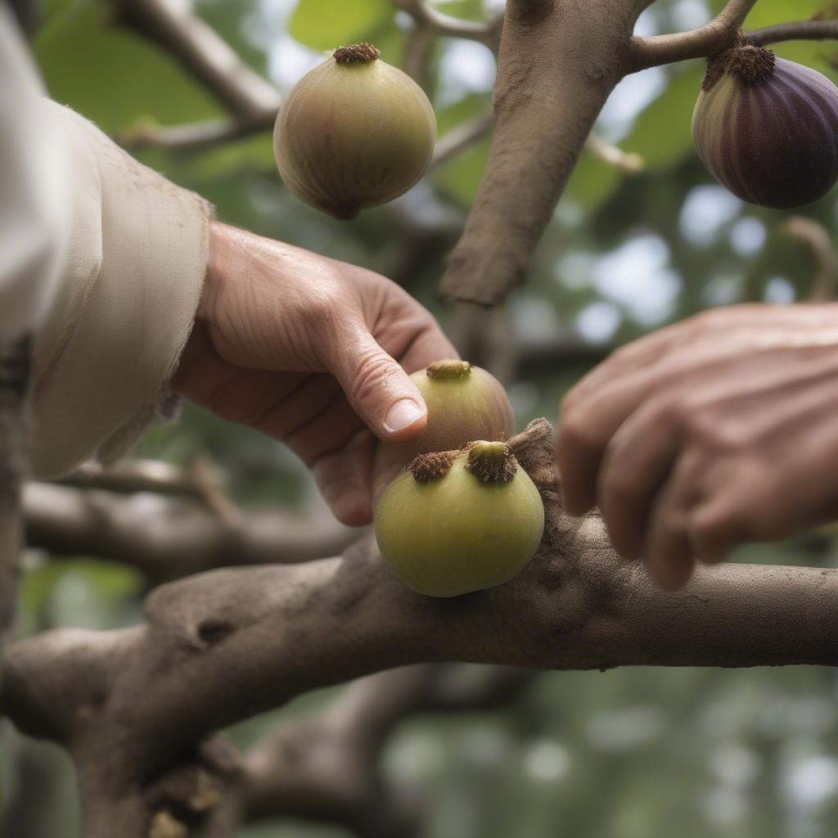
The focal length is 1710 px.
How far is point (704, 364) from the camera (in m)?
0.570
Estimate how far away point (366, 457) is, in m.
0.861
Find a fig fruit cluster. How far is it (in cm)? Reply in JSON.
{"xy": [458, 489], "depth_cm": 68.7}
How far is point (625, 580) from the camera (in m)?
0.713
